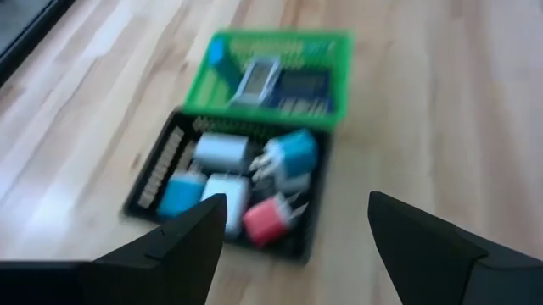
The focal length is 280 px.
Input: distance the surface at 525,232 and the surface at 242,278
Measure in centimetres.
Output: ~23.8cm.
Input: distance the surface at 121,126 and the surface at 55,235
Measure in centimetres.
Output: ~13.6cm.
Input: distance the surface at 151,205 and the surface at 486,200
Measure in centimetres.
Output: ~29.4cm.
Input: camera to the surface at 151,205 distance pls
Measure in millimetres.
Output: ~241mm.
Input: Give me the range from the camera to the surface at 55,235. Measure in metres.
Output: ~0.277m.
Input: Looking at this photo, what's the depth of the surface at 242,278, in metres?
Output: ~0.236m.
